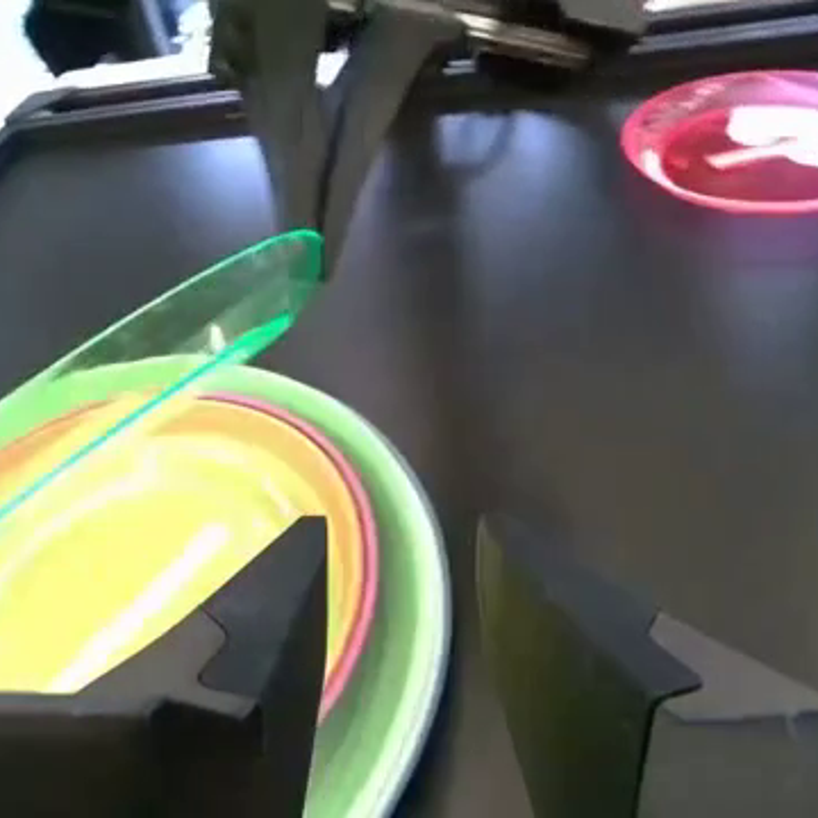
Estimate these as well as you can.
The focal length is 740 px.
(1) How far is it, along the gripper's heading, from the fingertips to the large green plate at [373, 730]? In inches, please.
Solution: Around 2.9in.
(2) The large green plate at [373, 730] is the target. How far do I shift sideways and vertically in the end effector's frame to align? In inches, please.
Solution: Right by 0.1in and down by 4.0in.
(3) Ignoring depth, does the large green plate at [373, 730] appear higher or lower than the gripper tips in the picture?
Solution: Lower.
